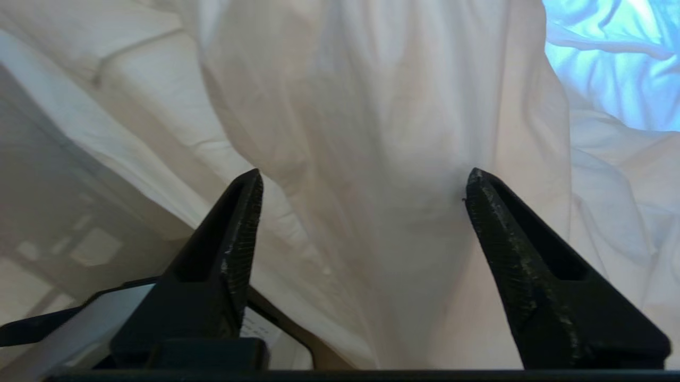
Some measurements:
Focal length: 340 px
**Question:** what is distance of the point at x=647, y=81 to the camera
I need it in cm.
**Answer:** 43.3 cm.

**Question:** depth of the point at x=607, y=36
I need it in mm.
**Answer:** 465 mm.

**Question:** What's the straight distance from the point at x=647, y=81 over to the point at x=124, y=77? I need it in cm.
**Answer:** 59.8 cm.

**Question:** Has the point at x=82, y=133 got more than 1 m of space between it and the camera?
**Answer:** No.

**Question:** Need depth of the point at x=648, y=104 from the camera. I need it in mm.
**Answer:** 429 mm.

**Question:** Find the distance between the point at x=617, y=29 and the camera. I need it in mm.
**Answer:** 476 mm.

